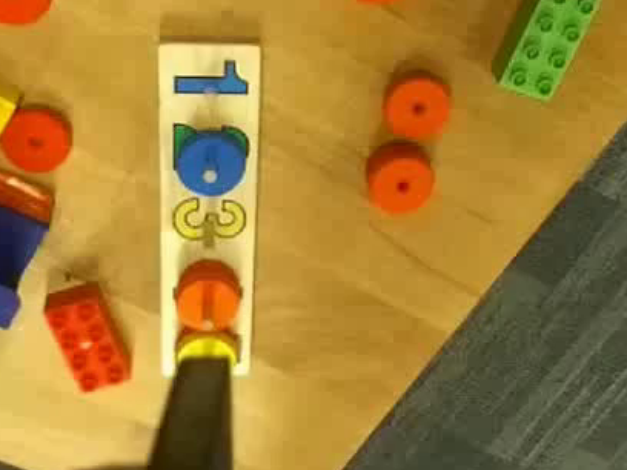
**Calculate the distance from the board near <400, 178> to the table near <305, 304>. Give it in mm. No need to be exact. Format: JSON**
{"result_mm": 110}

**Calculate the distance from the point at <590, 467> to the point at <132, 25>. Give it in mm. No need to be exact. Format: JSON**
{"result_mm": 1600}

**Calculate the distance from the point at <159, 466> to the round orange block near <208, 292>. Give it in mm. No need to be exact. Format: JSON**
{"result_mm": 513}

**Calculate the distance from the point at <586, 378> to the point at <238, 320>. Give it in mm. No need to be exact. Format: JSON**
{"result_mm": 1323}

